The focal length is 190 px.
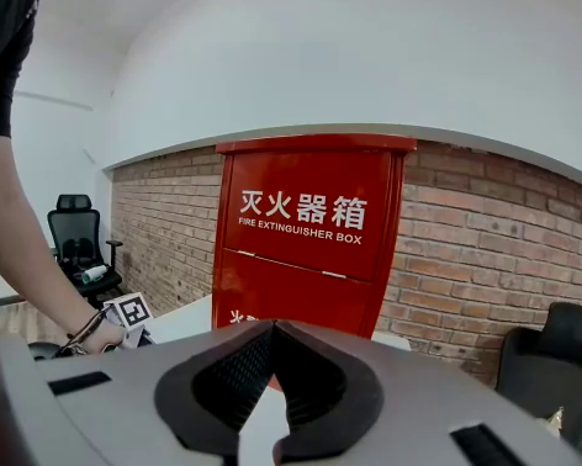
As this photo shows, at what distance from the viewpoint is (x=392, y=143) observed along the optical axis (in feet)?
0.752

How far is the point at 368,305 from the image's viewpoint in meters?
0.268

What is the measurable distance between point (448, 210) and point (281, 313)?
0.617 metres

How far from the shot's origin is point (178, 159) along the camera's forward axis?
1.015 m

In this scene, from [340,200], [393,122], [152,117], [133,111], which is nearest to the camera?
[340,200]

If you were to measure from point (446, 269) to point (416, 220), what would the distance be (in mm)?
202

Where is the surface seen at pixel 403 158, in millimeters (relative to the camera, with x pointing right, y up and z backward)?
(162, 105, -236)

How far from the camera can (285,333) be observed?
9.4 cm

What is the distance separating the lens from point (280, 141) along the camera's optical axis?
0.298 meters

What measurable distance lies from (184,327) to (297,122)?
77.1 centimetres

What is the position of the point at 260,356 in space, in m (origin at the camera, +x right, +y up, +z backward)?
(-0.015, -0.066, -0.089)

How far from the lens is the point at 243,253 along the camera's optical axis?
0.353 m

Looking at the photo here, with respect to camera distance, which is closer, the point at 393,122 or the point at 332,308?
the point at 332,308

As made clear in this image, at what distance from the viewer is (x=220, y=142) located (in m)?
0.770

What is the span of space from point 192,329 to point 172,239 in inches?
30.61

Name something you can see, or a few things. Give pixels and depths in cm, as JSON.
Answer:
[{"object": "box", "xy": [308, 231], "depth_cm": 29.7}]

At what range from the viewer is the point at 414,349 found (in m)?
0.580

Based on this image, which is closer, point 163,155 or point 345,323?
point 345,323
